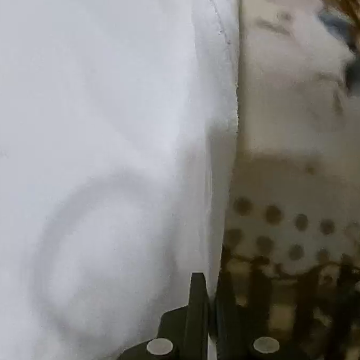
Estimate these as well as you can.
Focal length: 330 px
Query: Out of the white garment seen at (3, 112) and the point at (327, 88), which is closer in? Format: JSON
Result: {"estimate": "white garment seen at (3, 112)"}
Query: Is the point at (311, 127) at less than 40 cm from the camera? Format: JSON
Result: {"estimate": true}
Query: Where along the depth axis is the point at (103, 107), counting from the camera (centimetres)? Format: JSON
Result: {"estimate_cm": 18.4}
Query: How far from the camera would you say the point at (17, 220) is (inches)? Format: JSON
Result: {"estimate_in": 6.7}
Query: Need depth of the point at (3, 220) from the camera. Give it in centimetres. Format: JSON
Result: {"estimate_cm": 17.0}
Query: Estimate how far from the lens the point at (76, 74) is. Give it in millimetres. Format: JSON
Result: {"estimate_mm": 183}
